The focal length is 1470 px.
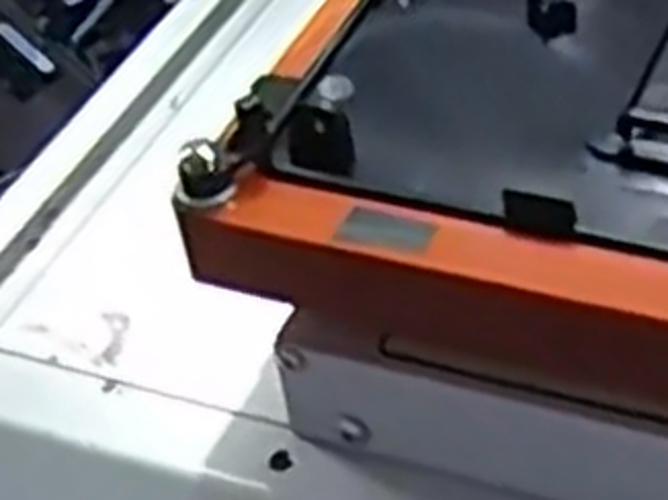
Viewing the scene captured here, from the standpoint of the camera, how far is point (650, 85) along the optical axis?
1.020 feet

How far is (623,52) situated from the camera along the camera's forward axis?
1.048ft

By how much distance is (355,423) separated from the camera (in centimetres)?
32.4

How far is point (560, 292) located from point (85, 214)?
0.550 ft

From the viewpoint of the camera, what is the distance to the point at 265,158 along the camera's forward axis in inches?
11.92

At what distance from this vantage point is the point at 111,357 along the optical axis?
1.196 feet

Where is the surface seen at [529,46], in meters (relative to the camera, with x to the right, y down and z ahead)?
(0.044, -0.046, 0.324)

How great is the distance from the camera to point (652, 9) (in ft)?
1.076

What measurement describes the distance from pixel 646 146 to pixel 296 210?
7.2cm

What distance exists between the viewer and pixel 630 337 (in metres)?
0.279

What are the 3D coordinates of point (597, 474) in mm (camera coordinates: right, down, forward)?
(54, 46, 300)

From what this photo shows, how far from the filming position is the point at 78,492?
34.1 cm

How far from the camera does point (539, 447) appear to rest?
30.4 centimetres

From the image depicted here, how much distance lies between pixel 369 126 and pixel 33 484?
117mm

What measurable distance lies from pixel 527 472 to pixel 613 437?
0.074ft

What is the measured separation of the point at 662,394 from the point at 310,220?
0.255 ft

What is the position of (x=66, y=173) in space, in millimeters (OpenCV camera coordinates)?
(-76, -22, 426)
